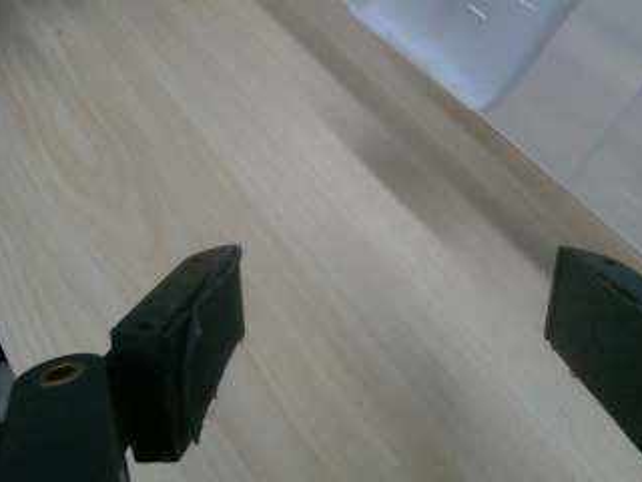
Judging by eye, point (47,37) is 24.2 cm from the camera.
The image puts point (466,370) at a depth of 15.4 cm.
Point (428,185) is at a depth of 18.5 cm.
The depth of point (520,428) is 14.5 cm.
